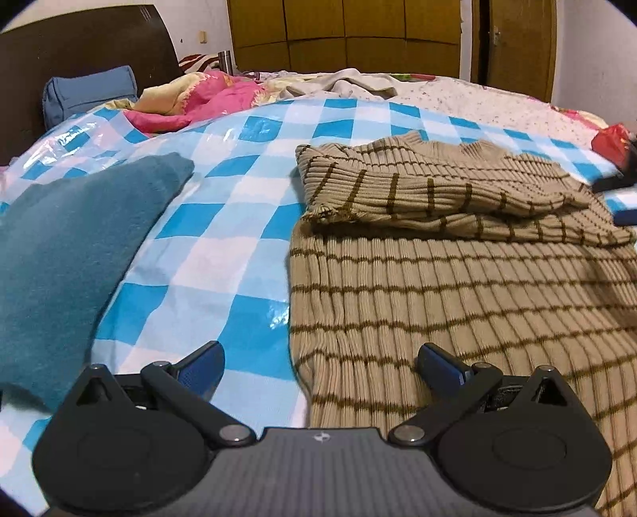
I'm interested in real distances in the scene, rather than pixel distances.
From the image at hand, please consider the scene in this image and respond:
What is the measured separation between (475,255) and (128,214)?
0.30 metres

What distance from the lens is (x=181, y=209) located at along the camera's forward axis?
0.944 feet

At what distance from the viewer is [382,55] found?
1.63 meters

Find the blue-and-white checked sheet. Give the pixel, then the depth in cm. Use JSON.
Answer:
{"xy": [223, 246], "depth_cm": 23.5}

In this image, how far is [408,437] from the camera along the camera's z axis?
5.8 cm

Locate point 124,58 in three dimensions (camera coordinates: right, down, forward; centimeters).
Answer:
(-72.7, -79.8, 69.1)

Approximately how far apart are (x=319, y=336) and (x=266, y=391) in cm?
4.2

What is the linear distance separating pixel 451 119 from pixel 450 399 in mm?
525

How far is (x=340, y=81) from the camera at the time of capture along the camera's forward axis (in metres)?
0.59

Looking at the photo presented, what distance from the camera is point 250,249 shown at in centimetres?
23.1

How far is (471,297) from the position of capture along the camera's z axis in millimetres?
166

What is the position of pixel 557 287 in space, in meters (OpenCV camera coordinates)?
(0.167, 0.010, 0.161)

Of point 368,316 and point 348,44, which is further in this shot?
point 348,44

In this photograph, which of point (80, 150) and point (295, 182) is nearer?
point (295, 182)

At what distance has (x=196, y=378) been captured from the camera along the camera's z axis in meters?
0.11

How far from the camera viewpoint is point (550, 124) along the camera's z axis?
0.54m

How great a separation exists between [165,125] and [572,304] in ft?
2.54

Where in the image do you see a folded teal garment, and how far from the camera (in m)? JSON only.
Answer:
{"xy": [67, 254], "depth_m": 0.169}

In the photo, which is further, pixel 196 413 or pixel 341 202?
pixel 341 202

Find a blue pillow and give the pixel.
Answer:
(87,92)
